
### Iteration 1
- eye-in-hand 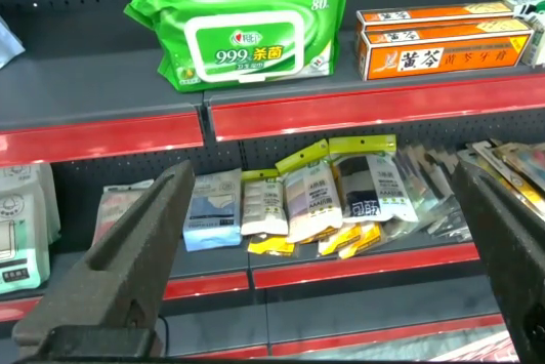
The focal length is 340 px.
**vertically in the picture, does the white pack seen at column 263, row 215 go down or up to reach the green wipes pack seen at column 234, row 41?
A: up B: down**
A

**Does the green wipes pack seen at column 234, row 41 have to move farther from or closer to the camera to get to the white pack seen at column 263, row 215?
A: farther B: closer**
A


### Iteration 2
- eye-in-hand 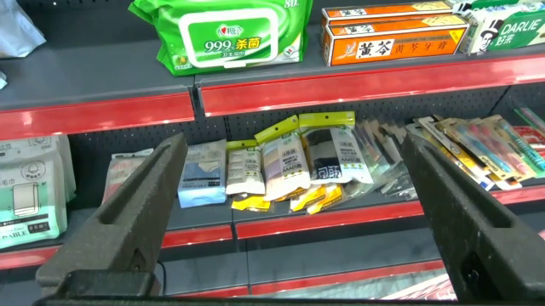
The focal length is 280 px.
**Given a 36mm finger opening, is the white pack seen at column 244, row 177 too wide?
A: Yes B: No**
A

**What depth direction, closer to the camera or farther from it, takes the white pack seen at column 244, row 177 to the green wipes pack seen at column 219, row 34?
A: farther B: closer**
B

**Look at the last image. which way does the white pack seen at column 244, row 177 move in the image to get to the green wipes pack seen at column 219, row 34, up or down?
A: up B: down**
A

